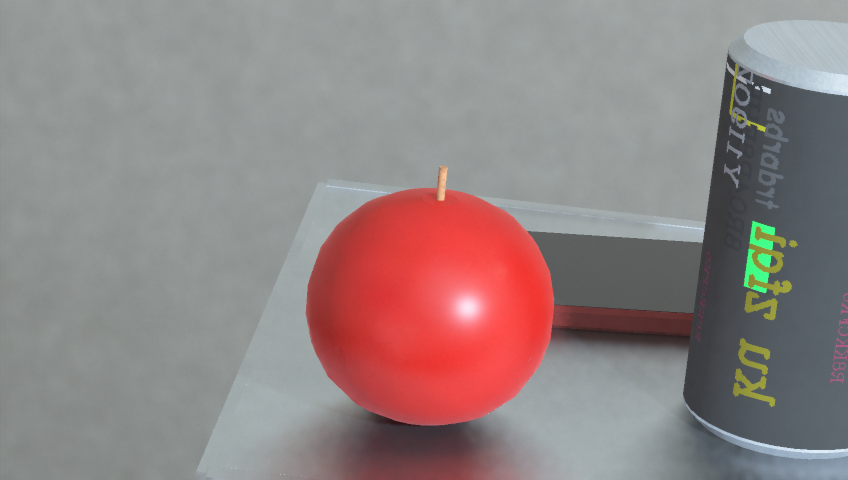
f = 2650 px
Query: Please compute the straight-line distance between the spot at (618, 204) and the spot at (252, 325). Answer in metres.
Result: Roughly 0.53 m.
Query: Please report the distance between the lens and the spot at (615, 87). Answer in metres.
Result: Roughly 3.21 m.
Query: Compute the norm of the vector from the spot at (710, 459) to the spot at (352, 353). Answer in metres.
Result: Roughly 0.11 m.
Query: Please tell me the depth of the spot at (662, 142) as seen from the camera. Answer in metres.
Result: Roughly 3.21 m.
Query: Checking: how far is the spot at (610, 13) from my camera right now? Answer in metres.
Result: Roughly 3.18 m.
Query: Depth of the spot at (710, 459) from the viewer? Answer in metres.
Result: Roughly 0.80 m.
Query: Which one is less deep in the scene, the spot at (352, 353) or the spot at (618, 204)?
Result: The spot at (352, 353).
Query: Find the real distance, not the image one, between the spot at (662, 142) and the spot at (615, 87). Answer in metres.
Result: Roughly 0.09 m.
